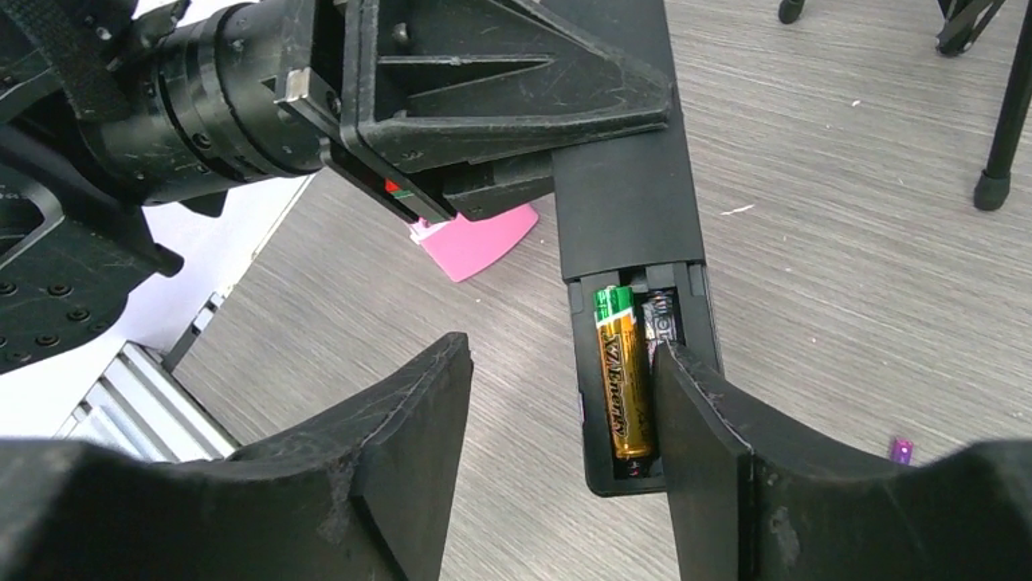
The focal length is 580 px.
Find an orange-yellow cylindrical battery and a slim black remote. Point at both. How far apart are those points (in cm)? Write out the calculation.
Orange-yellow cylindrical battery: pixel (624, 383), depth ≈ 14.2 cm
Slim black remote: pixel (630, 191), depth ≈ 15.4 cm
Difference in the image plane ≈ 4.9 cm
Depth difference = 15.4 - 14.2 = 1.2 cm
Straight-line distance = sqrt(difference in the image plane^2 + depth difference^2) = sqrt(4.9^2 + 1.2^2) = 5.0 cm
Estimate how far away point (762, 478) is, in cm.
6.7
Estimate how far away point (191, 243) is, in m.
0.62
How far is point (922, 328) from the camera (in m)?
0.37
